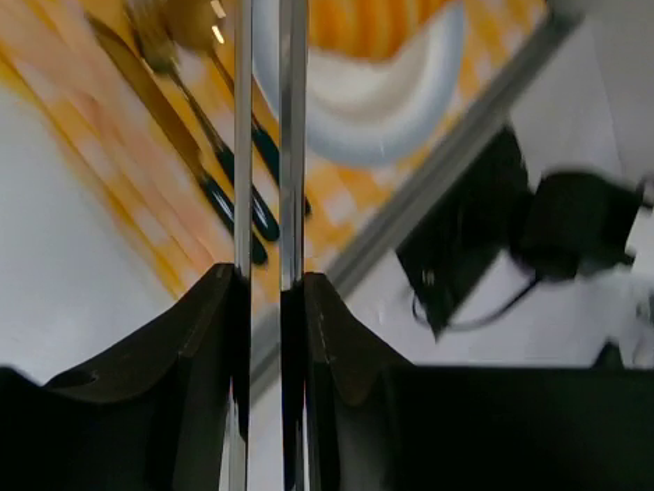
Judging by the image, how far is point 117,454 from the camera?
0.057 metres

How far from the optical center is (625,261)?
424 millimetres

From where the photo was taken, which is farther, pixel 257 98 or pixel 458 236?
pixel 458 236

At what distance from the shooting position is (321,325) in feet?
0.335

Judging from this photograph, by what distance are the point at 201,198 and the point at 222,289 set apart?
0.764ft

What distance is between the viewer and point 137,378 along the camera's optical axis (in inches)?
2.96

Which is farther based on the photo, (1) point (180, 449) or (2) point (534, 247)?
(2) point (534, 247)

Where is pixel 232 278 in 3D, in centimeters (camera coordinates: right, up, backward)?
(-2.4, -0.8, -13.9)

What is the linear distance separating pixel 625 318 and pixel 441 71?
2.024 ft

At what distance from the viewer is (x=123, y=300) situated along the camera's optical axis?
0.337 m

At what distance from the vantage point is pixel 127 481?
6.1cm

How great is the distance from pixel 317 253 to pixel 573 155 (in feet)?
1.332

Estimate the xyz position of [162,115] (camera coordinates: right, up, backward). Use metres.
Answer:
(-0.100, 0.079, -0.325)

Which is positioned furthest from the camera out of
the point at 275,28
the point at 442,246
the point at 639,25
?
the point at 639,25

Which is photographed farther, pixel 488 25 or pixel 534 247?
pixel 488 25

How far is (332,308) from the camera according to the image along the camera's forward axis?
0.112 m

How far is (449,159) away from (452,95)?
0.074 metres

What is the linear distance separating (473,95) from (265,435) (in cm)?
33.9

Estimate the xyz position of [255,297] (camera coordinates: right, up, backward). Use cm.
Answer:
(-5.2, -3.7, -39.5)

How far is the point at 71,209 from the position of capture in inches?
12.04

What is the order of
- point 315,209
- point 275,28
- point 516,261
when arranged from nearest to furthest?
1. point 275,28
2. point 315,209
3. point 516,261

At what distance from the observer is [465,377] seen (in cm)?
3.5

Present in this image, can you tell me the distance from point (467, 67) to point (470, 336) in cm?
27.8
